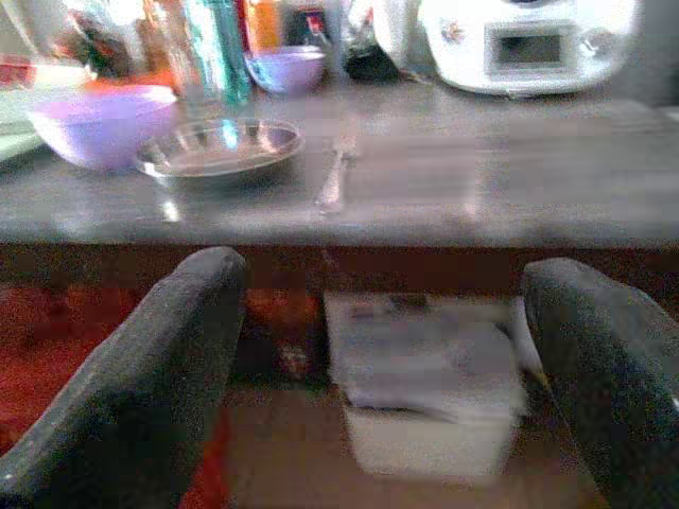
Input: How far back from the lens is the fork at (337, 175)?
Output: 37.7 cm.
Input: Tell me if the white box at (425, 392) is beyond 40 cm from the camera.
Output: Yes.
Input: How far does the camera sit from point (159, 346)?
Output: 6.3 cm.
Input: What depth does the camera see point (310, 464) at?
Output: 88.3 cm.
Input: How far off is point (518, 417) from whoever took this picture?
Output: 68.5 cm.
